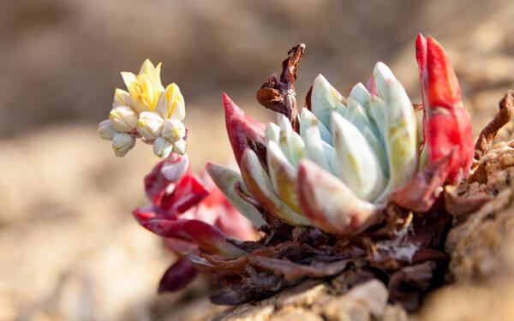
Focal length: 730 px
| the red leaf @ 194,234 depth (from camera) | 0.192 meters. |
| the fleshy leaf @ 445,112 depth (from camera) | 0.160 meters. |
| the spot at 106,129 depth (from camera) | 0.188 meters. |
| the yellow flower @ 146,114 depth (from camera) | 0.182 meters. |
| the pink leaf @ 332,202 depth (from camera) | 0.153 meters. |
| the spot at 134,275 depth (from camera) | 0.251 meters. |
